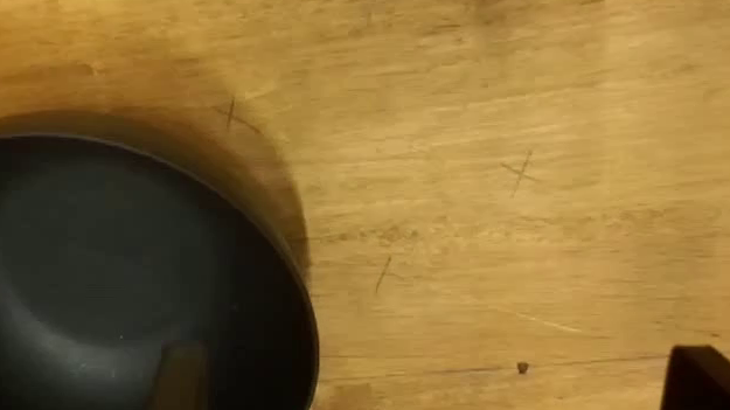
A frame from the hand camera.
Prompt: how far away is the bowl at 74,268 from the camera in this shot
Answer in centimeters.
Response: 33.1

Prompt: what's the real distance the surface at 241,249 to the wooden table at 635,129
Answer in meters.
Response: 0.149

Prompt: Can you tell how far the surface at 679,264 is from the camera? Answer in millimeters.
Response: 346

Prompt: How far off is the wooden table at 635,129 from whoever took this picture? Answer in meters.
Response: 0.320

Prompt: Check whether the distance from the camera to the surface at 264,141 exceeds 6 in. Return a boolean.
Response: True

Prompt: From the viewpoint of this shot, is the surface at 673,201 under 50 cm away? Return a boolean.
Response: True

